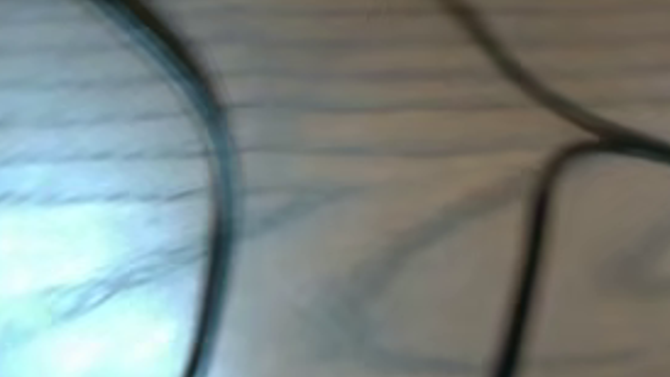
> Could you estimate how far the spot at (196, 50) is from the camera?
17.7 centimetres.
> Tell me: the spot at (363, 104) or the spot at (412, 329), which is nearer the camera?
The spot at (363, 104).
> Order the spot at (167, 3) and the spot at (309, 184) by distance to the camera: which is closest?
The spot at (167, 3).
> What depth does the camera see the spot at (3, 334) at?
19.0 centimetres.
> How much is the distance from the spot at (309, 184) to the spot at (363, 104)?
2.4 centimetres.
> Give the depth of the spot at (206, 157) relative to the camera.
18.8 centimetres.
